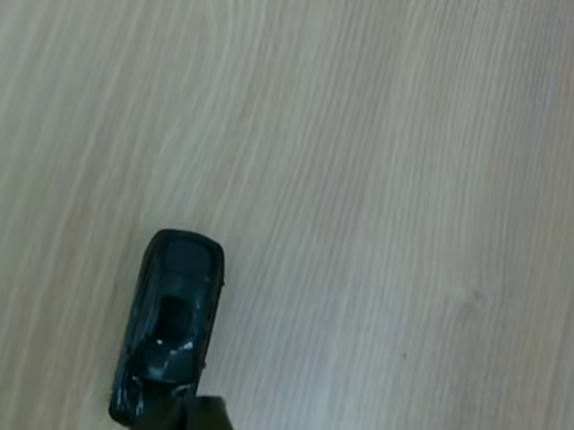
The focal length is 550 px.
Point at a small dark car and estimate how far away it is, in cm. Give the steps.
Location: (182, 271)
Endpoints: (129, 321), (208, 340)
Size in pixels = √((208 - 129)² + (340 - 321)²) = 81 px
Real size ≈ 2.6 cm
Depth = focal length × real size / size in pixels = 550 × 2.6 / 81 = 17.7 cm
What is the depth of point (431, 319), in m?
0.227
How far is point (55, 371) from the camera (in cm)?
18.3
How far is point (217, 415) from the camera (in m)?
0.107
